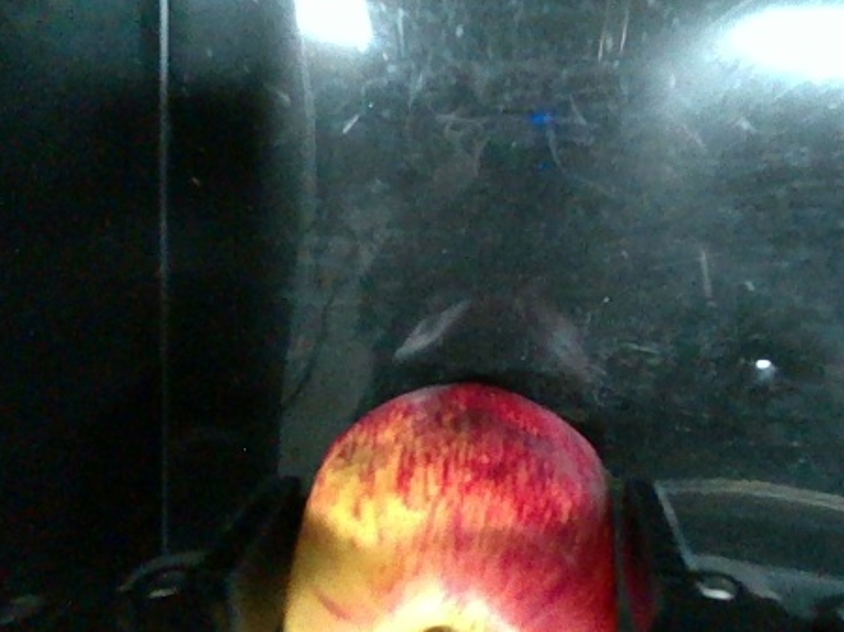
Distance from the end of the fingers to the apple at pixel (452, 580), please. about 48 millimeters
